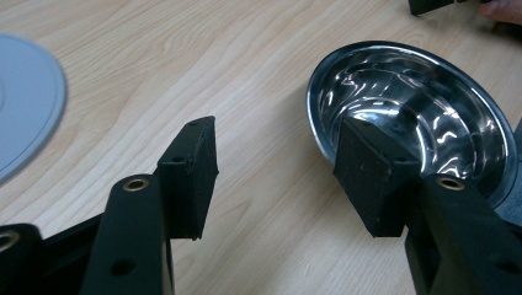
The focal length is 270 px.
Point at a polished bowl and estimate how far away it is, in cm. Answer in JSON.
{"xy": [383, 82], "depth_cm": 21.2}
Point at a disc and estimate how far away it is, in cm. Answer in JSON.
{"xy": [33, 89], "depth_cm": 20.4}
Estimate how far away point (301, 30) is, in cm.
27.1
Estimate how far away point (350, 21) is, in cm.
28.4
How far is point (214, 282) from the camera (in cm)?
16.0
